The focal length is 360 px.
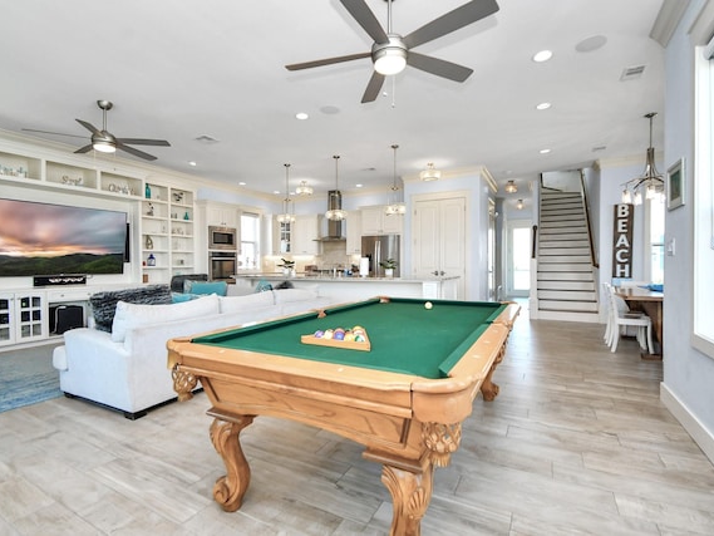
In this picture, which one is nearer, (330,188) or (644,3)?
(644,3)

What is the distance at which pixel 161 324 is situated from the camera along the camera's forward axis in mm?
2876

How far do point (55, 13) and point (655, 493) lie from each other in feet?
15.6

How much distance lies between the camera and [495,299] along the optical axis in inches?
378

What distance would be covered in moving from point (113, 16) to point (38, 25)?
0.64 m

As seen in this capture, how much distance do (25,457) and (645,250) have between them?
26.8ft

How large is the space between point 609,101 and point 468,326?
366 centimetres

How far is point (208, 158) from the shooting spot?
6.19m

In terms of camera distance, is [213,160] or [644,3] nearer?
[644,3]

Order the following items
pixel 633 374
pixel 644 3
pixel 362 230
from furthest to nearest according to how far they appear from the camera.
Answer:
pixel 362 230 → pixel 633 374 → pixel 644 3

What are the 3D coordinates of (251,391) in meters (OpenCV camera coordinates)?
(-0.42, 0.49, 1.44)

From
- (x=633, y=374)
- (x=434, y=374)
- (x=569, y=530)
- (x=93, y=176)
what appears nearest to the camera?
(x=434, y=374)

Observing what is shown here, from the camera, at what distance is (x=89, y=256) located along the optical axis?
5838mm

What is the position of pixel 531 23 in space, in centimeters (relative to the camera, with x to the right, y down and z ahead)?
(131, -184, 270)

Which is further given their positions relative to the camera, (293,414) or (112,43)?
(112,43)

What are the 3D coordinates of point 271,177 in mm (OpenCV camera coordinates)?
(-1802, -1907, 7542)

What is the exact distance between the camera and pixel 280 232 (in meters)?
9.69

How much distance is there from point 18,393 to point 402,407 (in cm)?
387

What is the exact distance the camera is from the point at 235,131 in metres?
4.91

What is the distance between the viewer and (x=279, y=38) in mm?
2873

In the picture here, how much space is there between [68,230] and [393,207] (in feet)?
17.0

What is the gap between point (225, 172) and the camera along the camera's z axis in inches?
281

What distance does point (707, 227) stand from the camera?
7.61ft
